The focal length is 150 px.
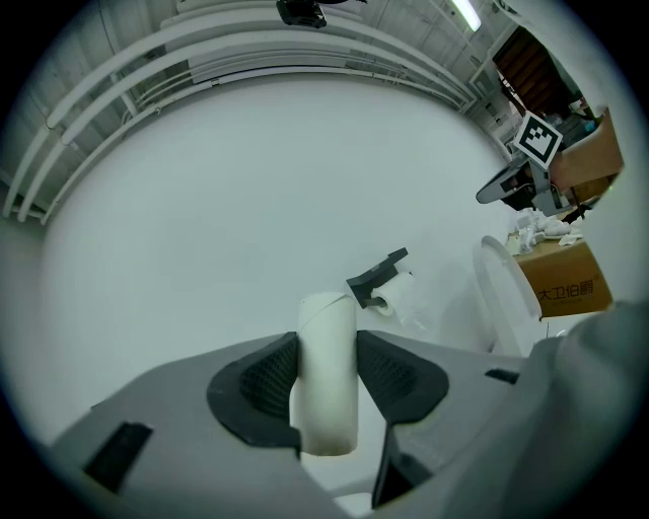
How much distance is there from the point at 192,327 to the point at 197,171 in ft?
1.783

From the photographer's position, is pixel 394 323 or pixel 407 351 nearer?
pixel 407 351

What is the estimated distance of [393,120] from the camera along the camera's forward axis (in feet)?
2.576

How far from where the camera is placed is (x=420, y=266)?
0.510 m

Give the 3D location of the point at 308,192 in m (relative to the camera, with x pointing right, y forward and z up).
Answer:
(-0.063, 0.489, 0.216)

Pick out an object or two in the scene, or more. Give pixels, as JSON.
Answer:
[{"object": "off-white cardboard tube", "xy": [327, 405]}]

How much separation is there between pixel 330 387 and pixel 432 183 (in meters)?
0.914

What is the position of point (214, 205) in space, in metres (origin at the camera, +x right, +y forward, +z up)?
(-0.365, 0.414, 0.165)

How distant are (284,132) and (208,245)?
56.5 centimetres

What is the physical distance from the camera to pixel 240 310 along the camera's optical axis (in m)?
0.363

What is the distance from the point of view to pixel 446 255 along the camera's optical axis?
1.815 ft

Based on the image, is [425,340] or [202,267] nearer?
[202,267]

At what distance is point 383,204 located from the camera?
542 mm

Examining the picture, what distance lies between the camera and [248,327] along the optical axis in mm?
357

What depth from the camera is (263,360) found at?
0.221 feet

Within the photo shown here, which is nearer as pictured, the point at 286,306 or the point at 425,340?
the point at 286,306

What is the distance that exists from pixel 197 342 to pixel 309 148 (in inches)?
30.41

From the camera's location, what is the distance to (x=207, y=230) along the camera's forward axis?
0.392m
